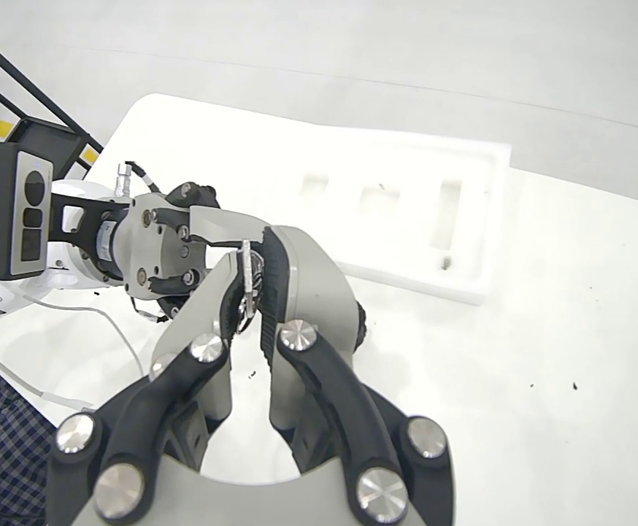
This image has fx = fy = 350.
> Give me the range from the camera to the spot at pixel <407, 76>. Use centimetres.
130.1
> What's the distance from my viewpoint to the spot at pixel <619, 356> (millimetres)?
411
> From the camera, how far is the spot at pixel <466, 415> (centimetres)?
41.2
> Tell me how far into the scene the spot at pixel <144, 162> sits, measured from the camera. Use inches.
23.7
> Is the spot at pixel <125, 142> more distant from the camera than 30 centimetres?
yes
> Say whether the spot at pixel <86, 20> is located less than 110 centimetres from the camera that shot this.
no
